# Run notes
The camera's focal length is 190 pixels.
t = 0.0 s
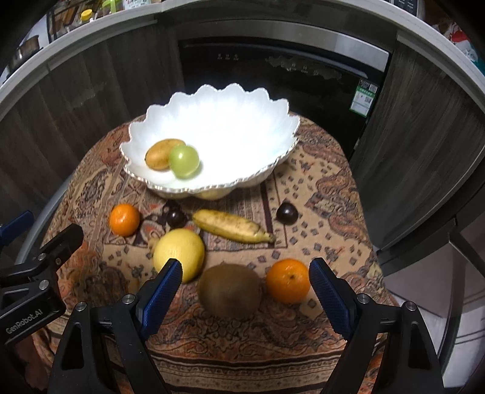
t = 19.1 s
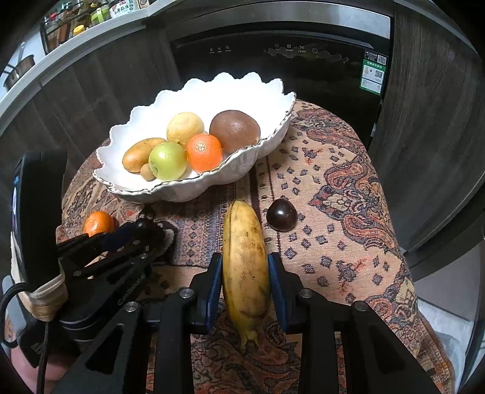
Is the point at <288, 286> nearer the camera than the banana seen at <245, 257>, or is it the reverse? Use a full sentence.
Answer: Comparing how far the point at <288, 286> and the banana seen at <245, 257> are from the camera, the nearer is the point at <288, 286>.
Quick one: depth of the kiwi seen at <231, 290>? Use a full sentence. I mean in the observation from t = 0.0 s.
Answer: The kiwi seen at <231, 290> sits 156 mm from the camera.
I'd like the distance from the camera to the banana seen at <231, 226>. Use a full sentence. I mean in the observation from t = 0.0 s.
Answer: From where the picture was taken, the banana seen at <231, 226> is about 211 mm away.
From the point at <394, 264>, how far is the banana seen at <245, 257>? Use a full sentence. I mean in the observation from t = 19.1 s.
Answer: The actual distance between the point at <394, 264> and the banana seen at <245, 257> is close to 145 mm.
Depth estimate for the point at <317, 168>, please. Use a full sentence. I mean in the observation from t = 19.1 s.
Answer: The distance between the lens and the point at <317, 168> is 208 mm.
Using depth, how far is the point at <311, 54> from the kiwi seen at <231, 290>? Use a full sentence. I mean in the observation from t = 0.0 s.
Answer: From the point at <311, 54> to the kiwi seen at <231, 290> it is 460 mm.
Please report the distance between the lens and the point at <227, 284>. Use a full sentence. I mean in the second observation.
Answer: The z-distance from the camera to the point at <227, 284> is 99 mm.
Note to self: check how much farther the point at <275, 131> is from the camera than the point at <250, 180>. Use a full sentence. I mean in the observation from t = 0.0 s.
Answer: Along the optical axis, the point at <275, 131> is offset behind the point at <250, 180> by 84 mm.
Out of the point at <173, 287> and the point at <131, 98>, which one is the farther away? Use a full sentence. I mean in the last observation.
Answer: As for the point at <173, 287> and the point at <131, 98>, the farther away is the point at <131, 98>.
